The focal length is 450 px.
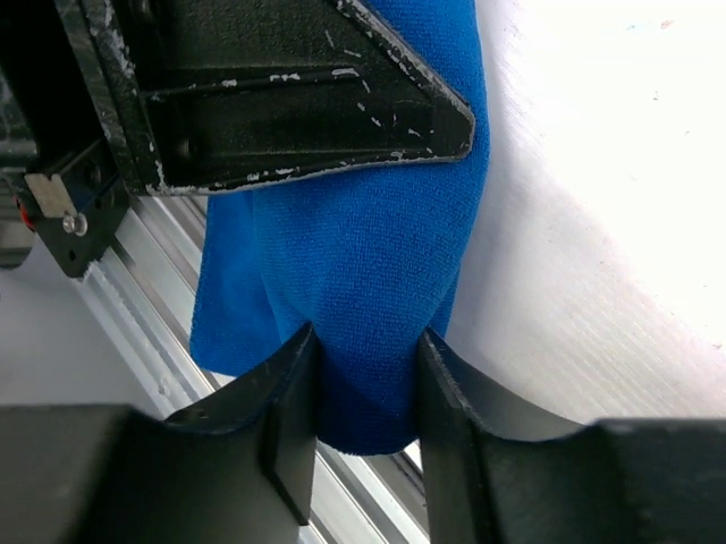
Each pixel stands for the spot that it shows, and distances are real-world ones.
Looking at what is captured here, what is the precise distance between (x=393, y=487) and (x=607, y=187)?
0.143m

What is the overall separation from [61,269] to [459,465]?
27.7 cm

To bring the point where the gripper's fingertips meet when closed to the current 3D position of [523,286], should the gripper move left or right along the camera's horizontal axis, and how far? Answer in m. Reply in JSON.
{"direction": "right", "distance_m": 0.054}

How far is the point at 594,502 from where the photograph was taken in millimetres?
36

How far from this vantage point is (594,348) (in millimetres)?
148

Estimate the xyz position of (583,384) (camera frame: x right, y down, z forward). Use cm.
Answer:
(7.2, 3.6, 15.1)

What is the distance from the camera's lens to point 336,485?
20.1 centimetres

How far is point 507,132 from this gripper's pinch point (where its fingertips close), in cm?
8.4

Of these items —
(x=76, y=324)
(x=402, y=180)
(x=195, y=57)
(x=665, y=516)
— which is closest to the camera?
(x=665, y=516)

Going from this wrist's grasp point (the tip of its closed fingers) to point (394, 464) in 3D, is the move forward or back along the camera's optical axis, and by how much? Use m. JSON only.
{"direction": "forward", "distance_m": 0.038}

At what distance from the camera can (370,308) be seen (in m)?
0.125

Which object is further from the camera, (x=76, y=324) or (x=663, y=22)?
(x=76, y=324)

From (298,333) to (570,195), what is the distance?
0.322 ft

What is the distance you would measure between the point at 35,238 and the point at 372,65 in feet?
0.947

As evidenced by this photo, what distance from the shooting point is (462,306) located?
16.7 cm

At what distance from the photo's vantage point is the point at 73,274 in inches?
10.24

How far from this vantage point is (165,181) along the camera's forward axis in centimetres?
10.0

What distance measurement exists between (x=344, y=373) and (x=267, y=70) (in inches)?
3.13

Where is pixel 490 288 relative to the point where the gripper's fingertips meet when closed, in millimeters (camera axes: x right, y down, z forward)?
(44, -15, 12)

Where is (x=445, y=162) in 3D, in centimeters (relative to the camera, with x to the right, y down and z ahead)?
(2.0, -3.3, 12.5)

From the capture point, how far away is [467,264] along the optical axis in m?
0.164

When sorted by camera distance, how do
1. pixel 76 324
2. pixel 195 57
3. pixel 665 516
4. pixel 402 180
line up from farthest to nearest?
pixel 76 324, pixel 402 180, pixel 195 57, pixel 665 516

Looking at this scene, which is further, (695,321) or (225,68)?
(695,321)

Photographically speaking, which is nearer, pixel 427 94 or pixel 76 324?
pixel 427 94

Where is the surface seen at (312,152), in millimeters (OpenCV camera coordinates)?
(-15, -32, 112)

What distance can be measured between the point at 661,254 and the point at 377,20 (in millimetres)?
108

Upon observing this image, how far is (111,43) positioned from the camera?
81 mm
